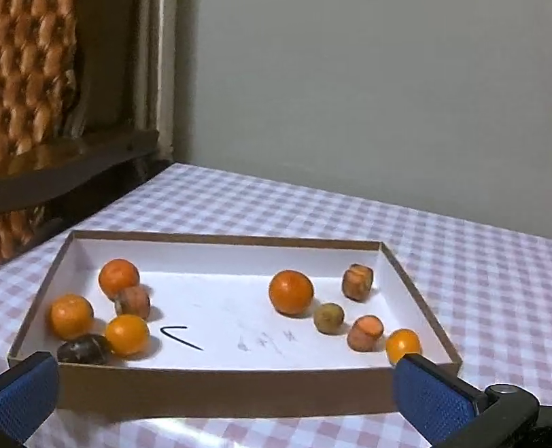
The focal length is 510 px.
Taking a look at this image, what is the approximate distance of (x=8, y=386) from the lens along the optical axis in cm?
9.7

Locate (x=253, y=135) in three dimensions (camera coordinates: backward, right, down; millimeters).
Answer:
(-856, -36, -150)

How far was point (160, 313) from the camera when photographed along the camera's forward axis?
0.443m

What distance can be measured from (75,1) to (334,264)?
0.559 meters

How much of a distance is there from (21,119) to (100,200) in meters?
0.191

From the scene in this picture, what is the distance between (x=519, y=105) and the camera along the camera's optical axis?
694 mm

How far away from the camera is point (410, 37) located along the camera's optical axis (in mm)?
718

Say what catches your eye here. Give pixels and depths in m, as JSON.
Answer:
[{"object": "box", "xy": [230, 387], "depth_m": 0.323}]

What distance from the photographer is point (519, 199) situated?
73.8 cm

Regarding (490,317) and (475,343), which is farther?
(490,317)

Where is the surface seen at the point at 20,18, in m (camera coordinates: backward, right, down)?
(-0.715, -0.414, -0.345)

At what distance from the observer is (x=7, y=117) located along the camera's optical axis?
728 mm

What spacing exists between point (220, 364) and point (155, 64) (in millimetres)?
592

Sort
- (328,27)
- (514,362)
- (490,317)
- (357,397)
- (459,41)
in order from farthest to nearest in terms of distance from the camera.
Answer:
(328,27), (459,41), (490,317), (514,362), (357,397)

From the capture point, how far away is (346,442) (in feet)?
1.065

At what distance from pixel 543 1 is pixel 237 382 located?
681mm

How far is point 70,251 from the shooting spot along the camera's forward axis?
0.467 metres

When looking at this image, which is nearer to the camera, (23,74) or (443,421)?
(443,421)
